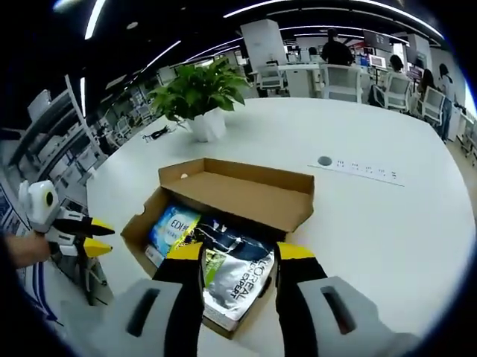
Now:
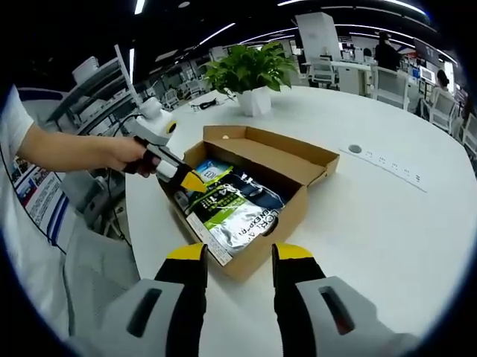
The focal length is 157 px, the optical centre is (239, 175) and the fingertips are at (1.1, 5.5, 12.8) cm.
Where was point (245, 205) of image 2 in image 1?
[227, 262]
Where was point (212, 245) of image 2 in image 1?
[207, 311]
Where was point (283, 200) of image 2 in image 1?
[267, 247]
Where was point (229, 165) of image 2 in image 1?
[195, 212]
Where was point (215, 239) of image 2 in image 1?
[208, 305]
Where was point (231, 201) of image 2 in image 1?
[210, 259]
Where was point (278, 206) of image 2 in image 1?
[263, 255]
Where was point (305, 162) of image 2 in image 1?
[278, 191]
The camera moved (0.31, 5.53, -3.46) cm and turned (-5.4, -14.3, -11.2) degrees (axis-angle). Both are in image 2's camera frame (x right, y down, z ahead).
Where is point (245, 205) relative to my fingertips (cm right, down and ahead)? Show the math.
Same point in image 1: (227, 262)
Lens distortion: too large to triangulate
Depth by eye: about 24.2 cm
Right of the camera = (x - centre x) * depth / focal length = (245 - 239) * 24.2 / 157 = 0.9 cm
Down from the camera = (y - centre y) * depth / focal length = (205 - 175) * 24.2 / 157 = 4.6 cm
Offset = (right, down, depth) - fingertips = (0.9, 4.6, 24.2) - (1.1, 5.5, 12.8) = (-0.2, -0.9, 11.4) cm
Between the fingers? no
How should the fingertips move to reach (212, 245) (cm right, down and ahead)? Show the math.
Same point in image 1: (207, 311)
Lens distortion: too large to triangulate
Depth by eye: about 20.0 cm
Right of the camera: about -3.8 cm
Down from the camera: about 9.7 cm
Offset = (right, down, depth) - fingertips = (-3.8, 9.7, 20.0) - (1.1, 5.5, 12.8) = (-4.9, 4.2, 7.2) cm
Between the fingers? no
